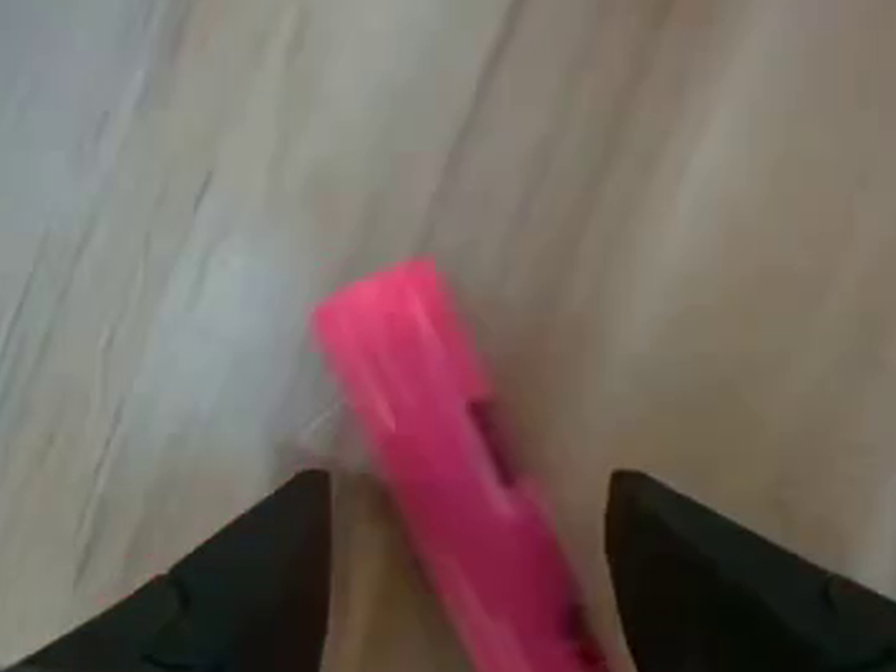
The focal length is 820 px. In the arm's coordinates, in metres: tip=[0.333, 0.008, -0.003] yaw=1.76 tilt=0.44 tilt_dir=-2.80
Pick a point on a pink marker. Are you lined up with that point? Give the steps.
Pink marker: pixel (487, 527)
Going straight down, the gripper lands at: (476, 513)
Error right in the image ~ 0.002 m
Error up in the image ~ -0.001 m
Image right, in the arm's axes = (cos(yaw), sin(yaw)) = (cos(1.76), sin(1.76)) = (-0.188, 0.982)
Image up, in the arm's axes = (-sin(yaw), cos(yaw)) = (-0.982, -0.188)
Move = error right * image right + error up * image up = 0.002 * (-0.188, 0.982) + (-0.001) * (-0.982, -0.188) = (0.001, 0.002) m
Target = tip + move = (0.333, 0.008) + (0.001, 0.002) = (0.334, 0.010) m
Distance to move = sqrt(0.001**2 + 0.002**2) = 0.002 m
Lined up (within 0.02 m)? 0.002 < 0.02, so yes
